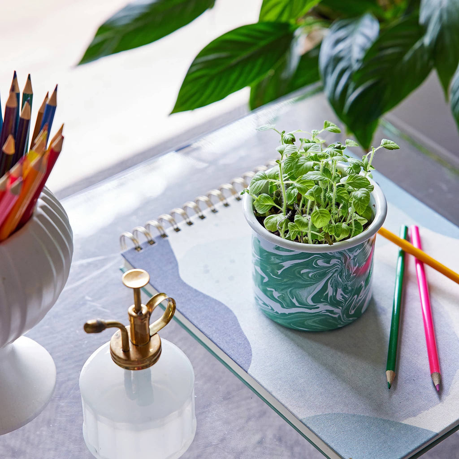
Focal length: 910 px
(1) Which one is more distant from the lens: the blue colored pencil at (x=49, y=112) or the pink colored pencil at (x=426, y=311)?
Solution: The pink colored pencil
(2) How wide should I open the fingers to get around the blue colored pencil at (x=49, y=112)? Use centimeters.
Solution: 0.7 centimetres
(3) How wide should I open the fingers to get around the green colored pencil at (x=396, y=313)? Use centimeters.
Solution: 0.6 centimetres
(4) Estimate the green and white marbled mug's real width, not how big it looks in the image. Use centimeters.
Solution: 9.5 centimetres
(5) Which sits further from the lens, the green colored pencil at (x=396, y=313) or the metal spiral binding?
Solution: The metal spiral binding
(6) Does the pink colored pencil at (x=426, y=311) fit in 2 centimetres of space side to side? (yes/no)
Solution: Yes
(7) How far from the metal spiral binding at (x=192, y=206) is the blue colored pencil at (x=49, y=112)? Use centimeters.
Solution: 26.7 centimetres
